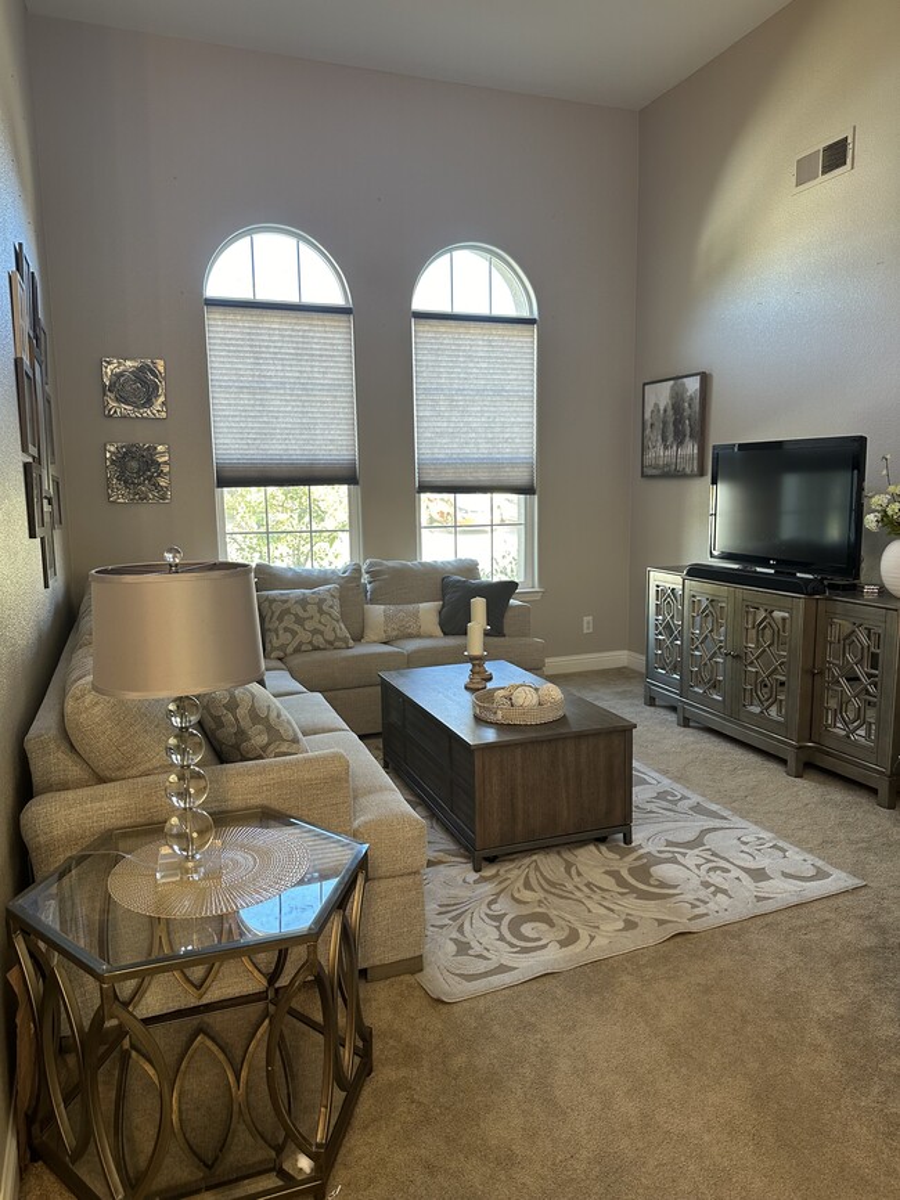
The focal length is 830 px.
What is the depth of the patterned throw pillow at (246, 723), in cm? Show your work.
Edges: (201, 726), (297, 726)
Real size ≈ 26.6 cm
Size in pixels = 297 - 201 = 96 px
Depth = focal length × real size / size in pixels = 830 × 26.6 / 96 = 230.0 cm
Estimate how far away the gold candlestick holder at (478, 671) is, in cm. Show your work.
Edges: (483, 653), (477, 692)
Real size ≈ 17.2 cm
Size in pixels = √((483 - 477)² + (692 - 653)²) = 39 px
Depth = focal length × real size / size in pixels = 830 × 17.2 / 39 = 366.1 cm
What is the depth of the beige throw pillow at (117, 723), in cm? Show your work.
Edges: (90, 645), (91, 769)
Real size ≈ 30.4 cm
Size in pixels = √((91 - 90)² + (769 - 645)²) = 124 px
Depth = focal length × real size / size in pixels = 830 × 30.4 / 124 = 203.5 cm
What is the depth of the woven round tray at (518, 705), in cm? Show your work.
Edges: (472, 706), (565, 704)
Real size ≈ 34.0 cm
Size in pixels = √((565 - 472)² + (706 - 704)²) = 93 px
Depth = focal length × real size / size in pixels = 830 × 34.0 / 93 = 303.4 cm
